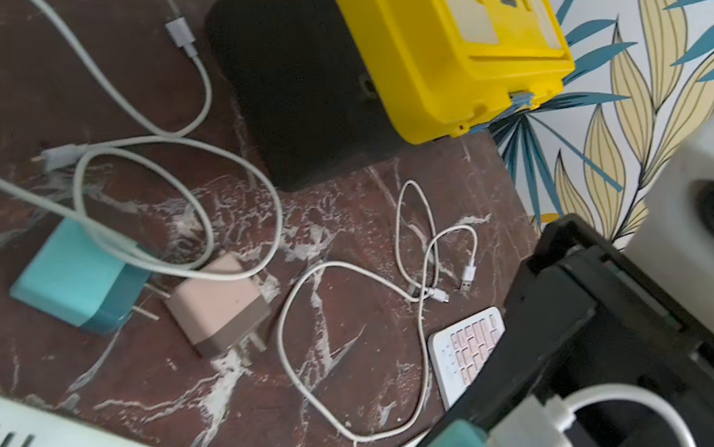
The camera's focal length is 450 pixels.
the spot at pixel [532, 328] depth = 5.3in
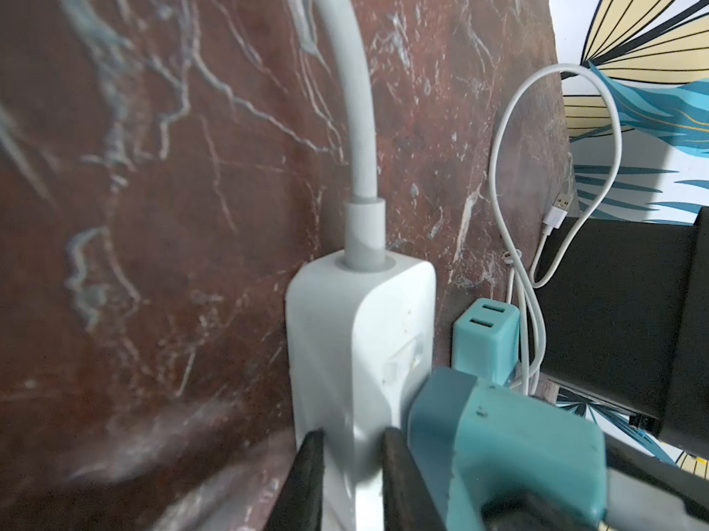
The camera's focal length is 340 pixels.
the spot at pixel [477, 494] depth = 3.5in
